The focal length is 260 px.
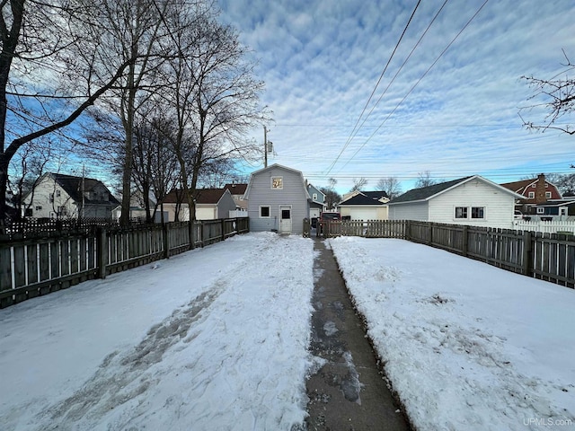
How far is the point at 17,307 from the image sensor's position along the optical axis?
4078mm

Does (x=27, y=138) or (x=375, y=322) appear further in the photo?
(x=27, y=138)

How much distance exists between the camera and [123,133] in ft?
37.6

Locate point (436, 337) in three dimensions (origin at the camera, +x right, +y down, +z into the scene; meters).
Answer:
(1.85, 1.52, 3.18)

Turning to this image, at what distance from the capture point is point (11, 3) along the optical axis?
440 cm

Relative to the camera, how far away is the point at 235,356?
290 cm

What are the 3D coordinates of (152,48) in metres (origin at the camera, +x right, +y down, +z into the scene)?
(-4.09, -5.07, 7.72)

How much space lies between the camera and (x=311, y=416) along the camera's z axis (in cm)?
206

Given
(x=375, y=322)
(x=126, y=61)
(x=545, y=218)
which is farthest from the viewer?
(x=545, y=218)

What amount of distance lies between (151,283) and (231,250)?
498cm

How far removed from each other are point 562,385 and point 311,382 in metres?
2.16

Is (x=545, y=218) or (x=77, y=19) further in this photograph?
(x=545, y=218)

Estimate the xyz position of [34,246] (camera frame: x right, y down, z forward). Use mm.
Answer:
(-4430, 543, 4473)

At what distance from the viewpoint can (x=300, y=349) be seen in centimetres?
306

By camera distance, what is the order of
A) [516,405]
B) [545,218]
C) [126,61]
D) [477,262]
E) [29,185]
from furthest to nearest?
[545,218] → [29,185] → [477,262] → [126,61] → [516,405]

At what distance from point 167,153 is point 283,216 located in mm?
9708

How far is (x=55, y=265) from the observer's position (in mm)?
4855

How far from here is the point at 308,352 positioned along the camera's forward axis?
9.93 feet

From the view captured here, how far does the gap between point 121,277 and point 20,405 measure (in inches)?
171

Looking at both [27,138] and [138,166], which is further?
[138,166]

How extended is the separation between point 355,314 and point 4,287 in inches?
221

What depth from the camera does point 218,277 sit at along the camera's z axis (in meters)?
6.21

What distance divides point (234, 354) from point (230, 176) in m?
15.5
